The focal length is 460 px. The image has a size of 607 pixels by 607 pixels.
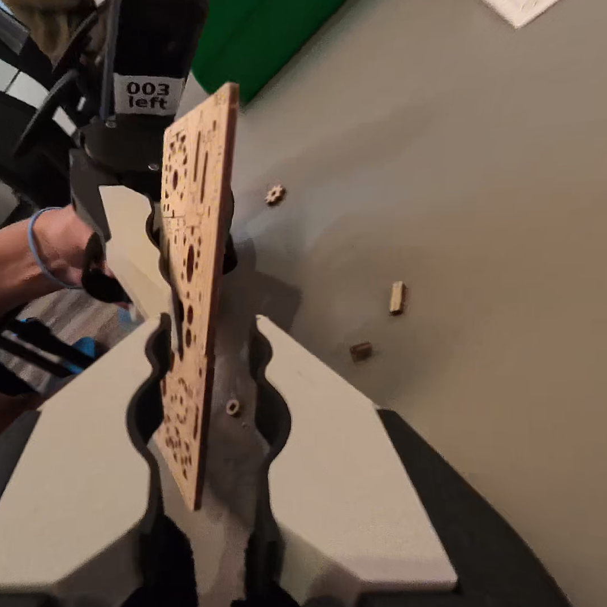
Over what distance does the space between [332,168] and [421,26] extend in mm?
107

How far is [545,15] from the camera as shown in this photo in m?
0.270

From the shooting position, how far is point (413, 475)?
8.1 cm

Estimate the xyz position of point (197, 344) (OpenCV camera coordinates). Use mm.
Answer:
(-45, 18, 181)

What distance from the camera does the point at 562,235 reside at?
19.4cm

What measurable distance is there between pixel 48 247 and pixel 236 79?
0.226 m

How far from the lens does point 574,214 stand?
19.7cm

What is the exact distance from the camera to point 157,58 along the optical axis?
245 mm

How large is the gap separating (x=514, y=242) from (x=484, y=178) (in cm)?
4.2

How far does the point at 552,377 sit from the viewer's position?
0.165 metres

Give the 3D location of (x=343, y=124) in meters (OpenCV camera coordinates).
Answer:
(0.021, -0.113, 0.329)

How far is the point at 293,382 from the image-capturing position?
0.102 m

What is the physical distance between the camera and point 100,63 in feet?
5.105

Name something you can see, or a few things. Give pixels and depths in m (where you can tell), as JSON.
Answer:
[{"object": "tiny ring", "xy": [233, 407]}, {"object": "gear", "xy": [274, 195], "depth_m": 0.328}, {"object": "stick", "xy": [398, 297], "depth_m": 0.214}]
